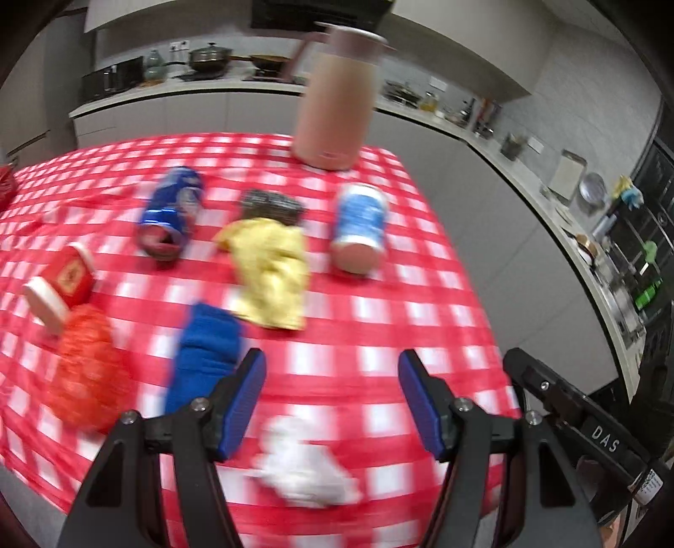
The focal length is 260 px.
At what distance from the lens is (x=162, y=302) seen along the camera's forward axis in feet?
0.707

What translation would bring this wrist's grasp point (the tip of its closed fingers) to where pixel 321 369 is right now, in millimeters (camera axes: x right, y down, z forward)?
(-6, 36, 85)

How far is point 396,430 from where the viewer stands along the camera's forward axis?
19.3 cm

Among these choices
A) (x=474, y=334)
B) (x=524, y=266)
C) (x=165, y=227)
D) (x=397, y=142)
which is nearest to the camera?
(x=165, y=227)

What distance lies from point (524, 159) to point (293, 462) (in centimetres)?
242.2

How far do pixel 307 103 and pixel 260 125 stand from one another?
1.305 metres

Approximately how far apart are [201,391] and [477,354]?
284 millimetres

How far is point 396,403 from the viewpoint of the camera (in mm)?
209

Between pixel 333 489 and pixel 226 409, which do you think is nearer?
pixel 226 409

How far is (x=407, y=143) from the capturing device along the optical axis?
154.8 cm

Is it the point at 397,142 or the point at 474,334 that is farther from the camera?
the point at 397,142

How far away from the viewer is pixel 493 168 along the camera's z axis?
127.9 centimetres

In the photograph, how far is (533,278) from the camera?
1.050 meters

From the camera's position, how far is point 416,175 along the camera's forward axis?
5.805 feet

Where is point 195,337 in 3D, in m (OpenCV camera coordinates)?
(-0.094, 0.035, 0.162)

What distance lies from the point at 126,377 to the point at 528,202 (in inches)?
64.65

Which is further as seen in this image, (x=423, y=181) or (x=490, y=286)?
(x=423, y=181)

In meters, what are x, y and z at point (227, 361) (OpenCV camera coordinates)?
(-0.073, 0.053, 0.170)

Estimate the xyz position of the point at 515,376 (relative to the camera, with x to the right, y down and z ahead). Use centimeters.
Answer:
(12.1, 5.7, 12.7)

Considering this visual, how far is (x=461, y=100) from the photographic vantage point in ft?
5.376

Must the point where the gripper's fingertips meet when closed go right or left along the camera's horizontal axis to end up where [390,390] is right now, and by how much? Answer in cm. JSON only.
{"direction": "right", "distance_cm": 5.7}

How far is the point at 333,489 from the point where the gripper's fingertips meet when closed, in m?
0.098

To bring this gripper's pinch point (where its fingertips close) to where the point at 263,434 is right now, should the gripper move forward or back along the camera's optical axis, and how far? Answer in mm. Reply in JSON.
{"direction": "forward", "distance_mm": 41}

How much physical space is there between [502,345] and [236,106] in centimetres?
216.0

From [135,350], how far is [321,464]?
18.4 cm

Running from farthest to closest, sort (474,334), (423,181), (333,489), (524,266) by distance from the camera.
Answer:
(423,181), (524,266), (474,334), (333,489)

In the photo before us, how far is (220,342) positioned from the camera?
171 millimetres
